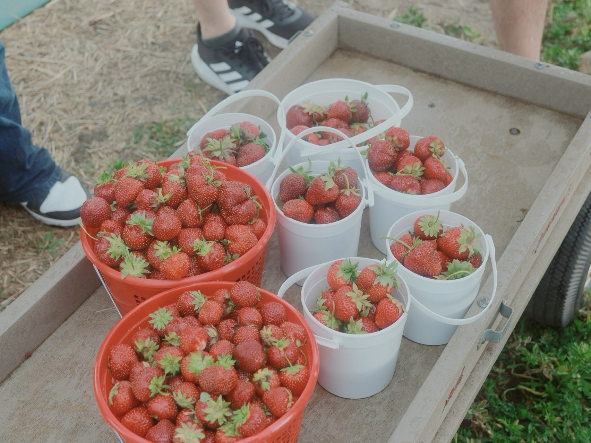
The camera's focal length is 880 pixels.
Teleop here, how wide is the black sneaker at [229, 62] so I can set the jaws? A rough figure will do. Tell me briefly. It measures about 10 cm.
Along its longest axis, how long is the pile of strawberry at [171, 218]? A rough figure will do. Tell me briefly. Approximately 21 cm.
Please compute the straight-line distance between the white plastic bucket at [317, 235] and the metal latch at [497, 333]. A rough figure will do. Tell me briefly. That's roughly 25 cm.
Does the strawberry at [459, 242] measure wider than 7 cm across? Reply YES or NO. NO
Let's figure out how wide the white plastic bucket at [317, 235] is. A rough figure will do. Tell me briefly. I'd put it at 11 cm.
